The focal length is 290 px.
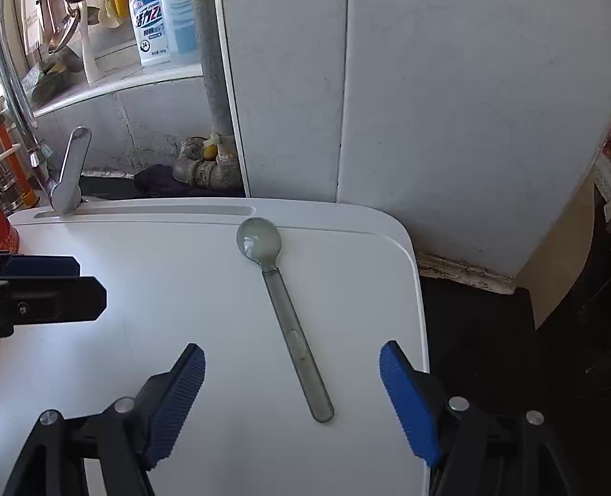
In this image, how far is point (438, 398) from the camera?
0.242ft

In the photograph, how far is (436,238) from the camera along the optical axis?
0.244 m

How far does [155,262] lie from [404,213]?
20.9cm

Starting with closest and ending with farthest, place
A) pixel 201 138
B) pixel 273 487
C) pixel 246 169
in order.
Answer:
pixel 273 487 < pixel 246 169 < pixel 201 138

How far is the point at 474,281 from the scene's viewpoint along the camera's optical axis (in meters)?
0.254

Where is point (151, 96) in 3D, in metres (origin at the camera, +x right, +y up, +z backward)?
(-0.183, 0.189, -0.278)

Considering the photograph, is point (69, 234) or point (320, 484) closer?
point (320, 484)

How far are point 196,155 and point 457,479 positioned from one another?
14.20 inches

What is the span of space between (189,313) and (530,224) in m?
0.278

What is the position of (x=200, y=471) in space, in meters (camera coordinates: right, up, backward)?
(-0.052, -0.112, -0.105)

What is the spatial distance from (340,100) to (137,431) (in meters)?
0.211

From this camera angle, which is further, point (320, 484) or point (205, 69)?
point (205, 69)

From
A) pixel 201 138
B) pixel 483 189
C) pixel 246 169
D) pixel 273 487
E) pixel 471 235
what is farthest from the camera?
pixel 201 138

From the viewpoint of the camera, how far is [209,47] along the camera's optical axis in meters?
0.184

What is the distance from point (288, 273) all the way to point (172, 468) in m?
0.143

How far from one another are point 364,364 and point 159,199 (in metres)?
0.239

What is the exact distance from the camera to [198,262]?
20.1 centimetres

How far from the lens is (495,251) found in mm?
228

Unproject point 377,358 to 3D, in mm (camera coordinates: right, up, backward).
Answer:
(42, -62, -151)

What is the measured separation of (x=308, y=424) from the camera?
0.415ft

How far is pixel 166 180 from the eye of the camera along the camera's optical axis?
0.317 m

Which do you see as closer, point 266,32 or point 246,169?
point 266,32

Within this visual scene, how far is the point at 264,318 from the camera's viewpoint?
169 millimetres
